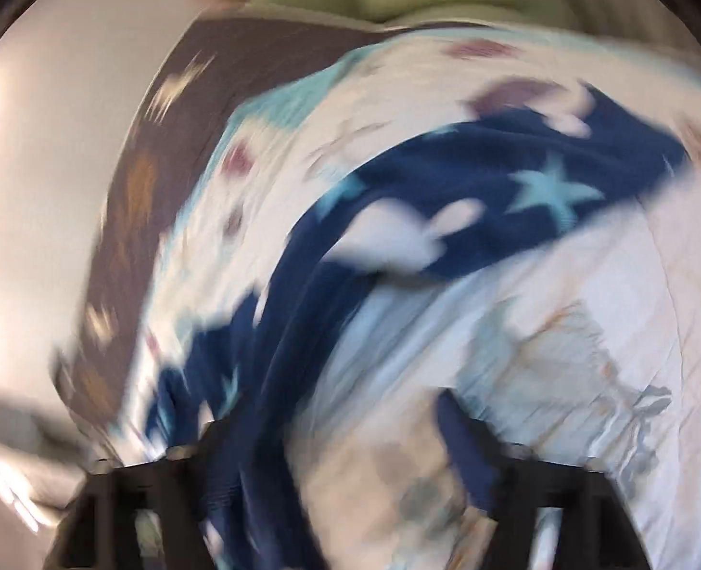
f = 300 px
What's the camera depth reading for the quilt at (586, 314)? Answer in a sentence.

Its depth is about 88 mm.

So how far away from us is pixel (149, 248) in this picture? Tell me briefly.

Approximately 740 mm.

How far are the quilt at (586, 314) and pixel (497, 82) from each other? Tell me briefly.

Around 242 mm.

Of pixel (382, 122) and pixel (449, 308), which sits deeper in the scene? Answer in a sentence.

That's pixel (382, 122).

Pixel (488, 289): more than 74 mm from the lens or not? Reply YES or NO.

YES.

Please give distance of pixel (449, 308) from pixel (108, 323). Tell me briefly.

Straight line: 1233 mm.

Seen from the camera, which is farther off, pixel (138, 250) or pixel (497, 82)? Answer in a sentence.

Pixel (138, 250) is further away.

